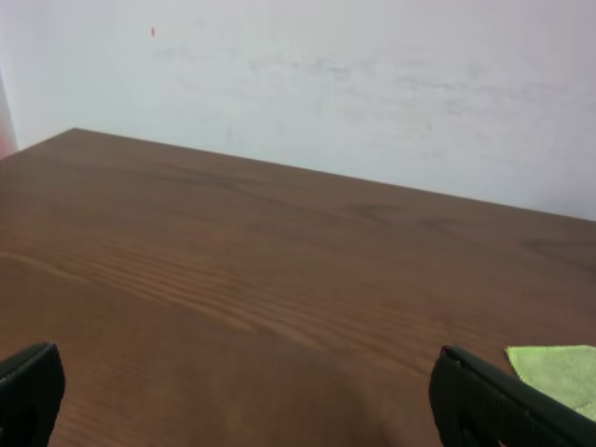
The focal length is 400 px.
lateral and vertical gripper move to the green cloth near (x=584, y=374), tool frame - 26.3 centimeters to the right, then 16.9 centimeters down
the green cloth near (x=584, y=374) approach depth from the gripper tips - 15.6 centimeters
